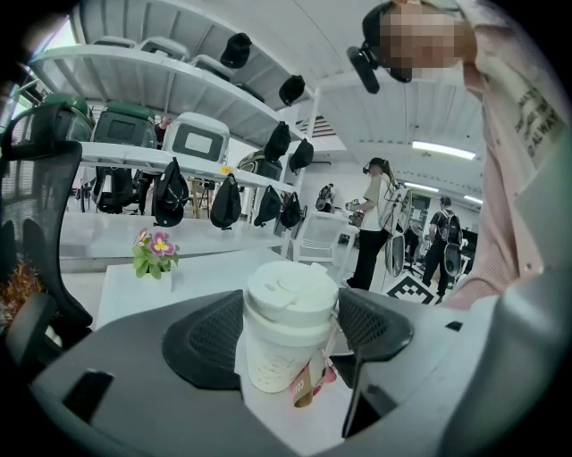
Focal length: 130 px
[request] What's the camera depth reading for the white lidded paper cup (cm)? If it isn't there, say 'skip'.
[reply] Approx. 7.3 centimeters.
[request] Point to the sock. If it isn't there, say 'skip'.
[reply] skip
